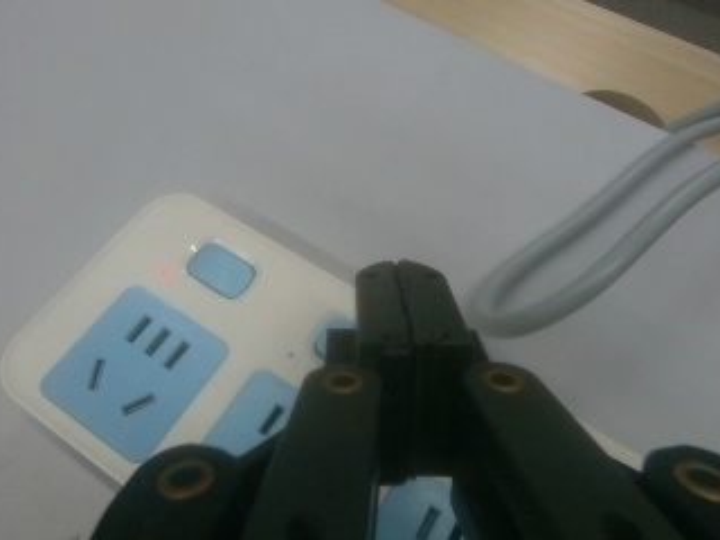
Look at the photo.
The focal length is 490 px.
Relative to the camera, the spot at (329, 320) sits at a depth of 13 centimeters.
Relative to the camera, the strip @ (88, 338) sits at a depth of 12 centimeters.
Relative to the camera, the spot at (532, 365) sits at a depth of 16 centimeters.
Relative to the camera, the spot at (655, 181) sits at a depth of 19 centimeters.
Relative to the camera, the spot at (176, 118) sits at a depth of 20 centimeters.
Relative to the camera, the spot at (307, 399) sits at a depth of 7 centimeters.
